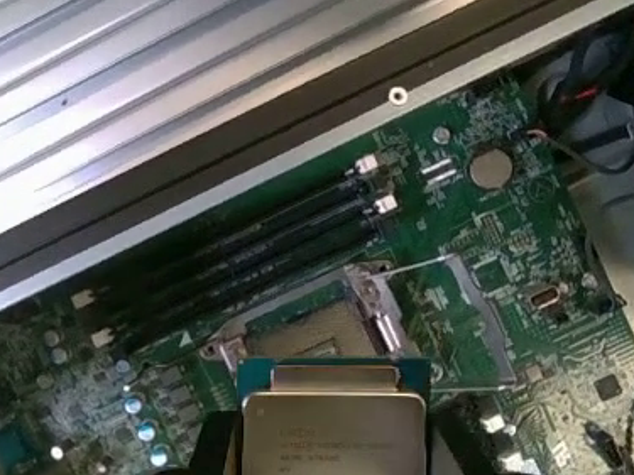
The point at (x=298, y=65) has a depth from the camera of 34.7 cm.
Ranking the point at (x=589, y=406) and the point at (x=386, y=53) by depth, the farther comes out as the point at (x=589, y=406).
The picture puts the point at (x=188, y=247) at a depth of 32.2 cm.
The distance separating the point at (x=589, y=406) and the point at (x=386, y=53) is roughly 23.6 cm.
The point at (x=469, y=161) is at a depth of 32.3 cm.
